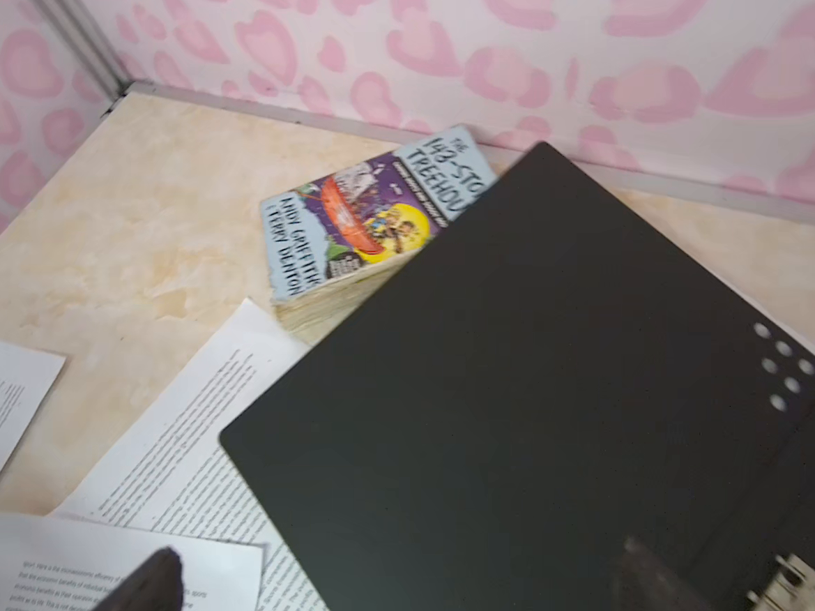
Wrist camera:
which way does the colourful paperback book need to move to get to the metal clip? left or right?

Right

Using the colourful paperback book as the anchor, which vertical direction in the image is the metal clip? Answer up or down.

Down

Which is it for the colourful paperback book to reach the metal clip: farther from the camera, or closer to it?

Closer

